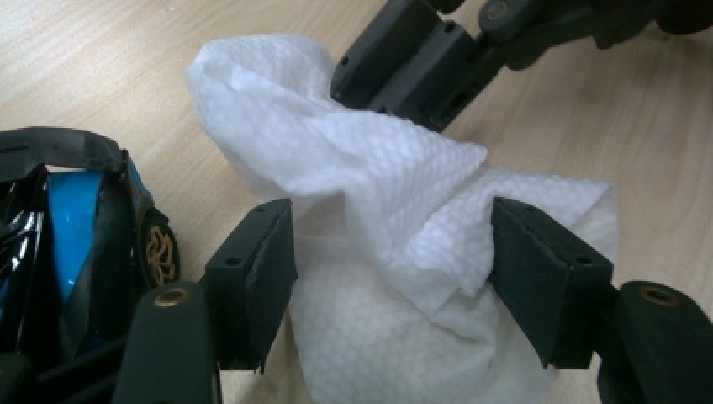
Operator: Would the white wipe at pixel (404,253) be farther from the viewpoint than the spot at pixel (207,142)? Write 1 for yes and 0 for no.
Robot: 0
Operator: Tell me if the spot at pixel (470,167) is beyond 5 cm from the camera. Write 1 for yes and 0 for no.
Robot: 1
